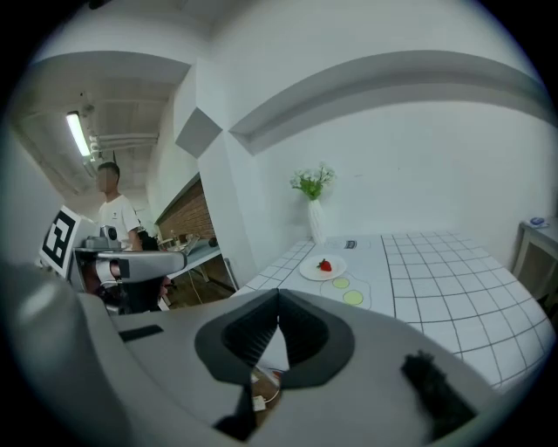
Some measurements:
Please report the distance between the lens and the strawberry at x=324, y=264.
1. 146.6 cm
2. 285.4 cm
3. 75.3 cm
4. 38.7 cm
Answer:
4
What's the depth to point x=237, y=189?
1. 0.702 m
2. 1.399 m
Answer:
1
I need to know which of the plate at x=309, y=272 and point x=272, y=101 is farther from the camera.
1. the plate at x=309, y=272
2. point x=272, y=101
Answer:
2
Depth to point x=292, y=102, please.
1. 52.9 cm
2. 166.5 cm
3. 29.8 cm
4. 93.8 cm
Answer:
1
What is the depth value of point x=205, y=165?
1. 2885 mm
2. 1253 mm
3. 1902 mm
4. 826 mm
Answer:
4
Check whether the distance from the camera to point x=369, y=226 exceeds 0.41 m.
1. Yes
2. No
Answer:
1
